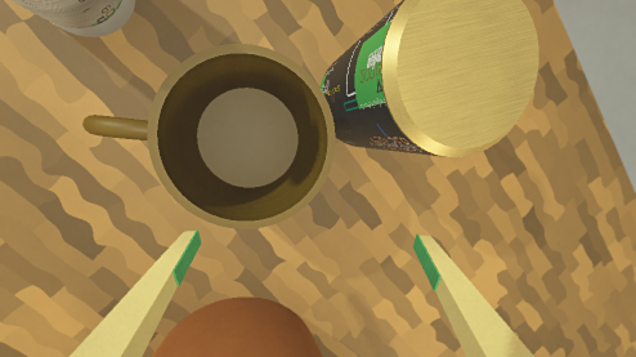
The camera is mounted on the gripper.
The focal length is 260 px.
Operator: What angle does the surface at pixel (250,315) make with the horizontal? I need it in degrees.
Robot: 83
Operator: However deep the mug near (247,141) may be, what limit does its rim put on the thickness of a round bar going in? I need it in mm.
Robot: 80
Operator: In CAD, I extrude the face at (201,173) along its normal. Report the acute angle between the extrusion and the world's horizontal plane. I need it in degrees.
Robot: 4
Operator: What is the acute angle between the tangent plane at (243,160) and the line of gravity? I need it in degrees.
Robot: 90
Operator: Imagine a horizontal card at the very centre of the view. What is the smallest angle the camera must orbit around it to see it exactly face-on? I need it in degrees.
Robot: 17
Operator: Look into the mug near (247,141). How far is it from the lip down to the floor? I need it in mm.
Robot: 72
